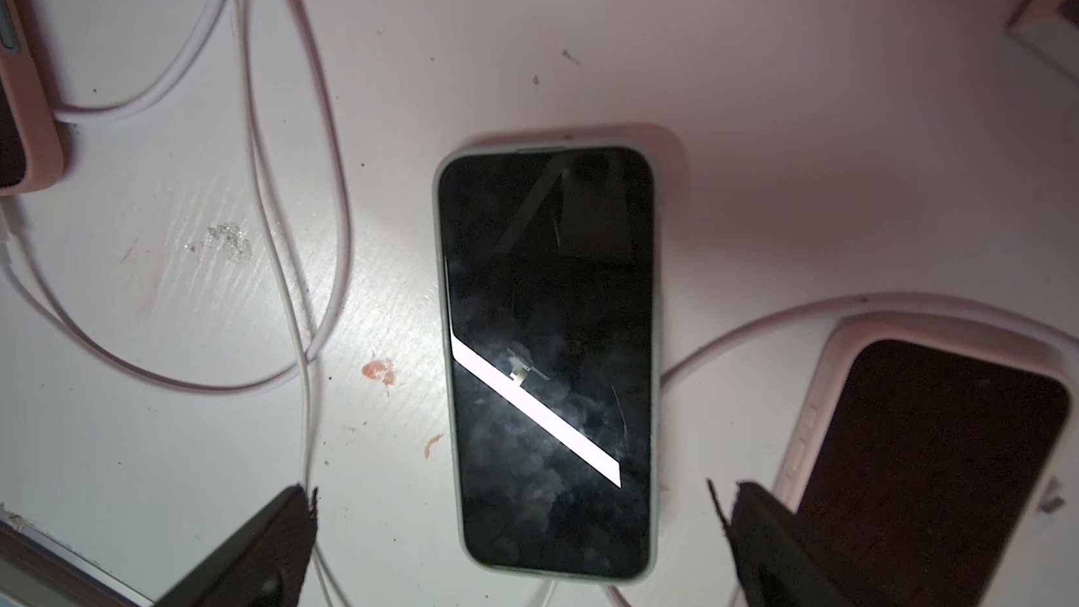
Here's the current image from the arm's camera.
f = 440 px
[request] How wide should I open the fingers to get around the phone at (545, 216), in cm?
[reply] About 7.2cm.
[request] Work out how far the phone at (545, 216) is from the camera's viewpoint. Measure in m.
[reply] Looks like 0.141m.
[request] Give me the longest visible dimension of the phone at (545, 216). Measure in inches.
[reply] I make the phone at (545, 216) about 5.7in.
